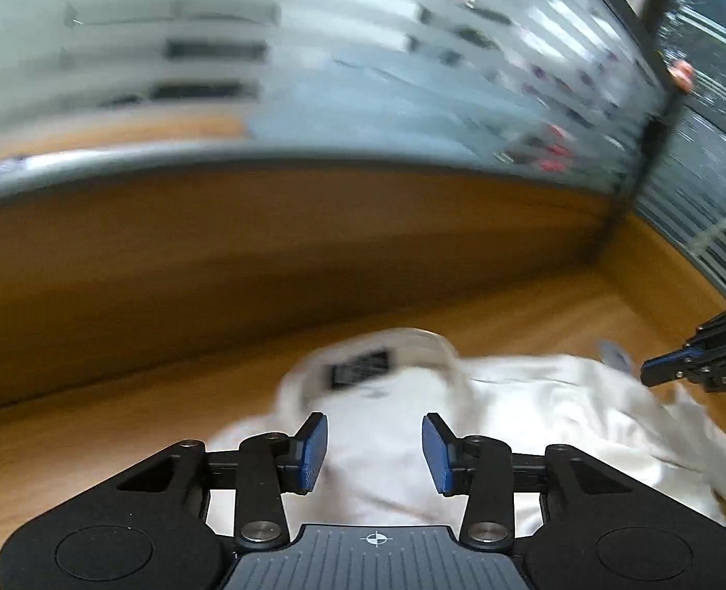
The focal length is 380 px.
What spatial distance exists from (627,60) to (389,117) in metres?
0.294

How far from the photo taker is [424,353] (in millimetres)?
276

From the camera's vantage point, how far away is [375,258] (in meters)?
0.272

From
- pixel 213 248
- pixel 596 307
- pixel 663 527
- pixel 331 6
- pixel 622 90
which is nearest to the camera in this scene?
pixel 663 527

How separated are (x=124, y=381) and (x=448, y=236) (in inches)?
10.19

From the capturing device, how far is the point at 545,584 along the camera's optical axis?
4.0 cm

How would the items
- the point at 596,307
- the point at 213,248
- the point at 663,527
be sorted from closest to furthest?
the point at 663,527 < the point at 213,248 < the point at 596,307

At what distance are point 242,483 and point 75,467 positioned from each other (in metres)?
0.164

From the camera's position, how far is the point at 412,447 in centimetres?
22.3

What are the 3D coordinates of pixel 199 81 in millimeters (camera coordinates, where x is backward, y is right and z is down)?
(-146, -76, -99)

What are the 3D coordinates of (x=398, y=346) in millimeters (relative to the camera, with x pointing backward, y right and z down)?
(-273, 25, 36)

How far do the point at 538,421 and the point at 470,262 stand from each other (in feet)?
0.508

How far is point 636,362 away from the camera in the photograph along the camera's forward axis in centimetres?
37.4

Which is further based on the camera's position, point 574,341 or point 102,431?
point 574,341

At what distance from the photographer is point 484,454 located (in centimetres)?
8.7

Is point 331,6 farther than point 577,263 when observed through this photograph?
No

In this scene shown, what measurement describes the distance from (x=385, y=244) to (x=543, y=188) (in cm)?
18.2

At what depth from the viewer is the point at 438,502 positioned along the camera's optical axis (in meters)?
0.196

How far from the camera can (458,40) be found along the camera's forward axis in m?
0.195

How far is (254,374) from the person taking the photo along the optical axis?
241mm

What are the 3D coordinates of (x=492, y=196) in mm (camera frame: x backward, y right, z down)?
(-299, 106, -83)

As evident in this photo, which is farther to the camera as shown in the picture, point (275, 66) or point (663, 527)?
point (275, 66)

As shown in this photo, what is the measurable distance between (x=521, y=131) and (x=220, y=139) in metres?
0.230
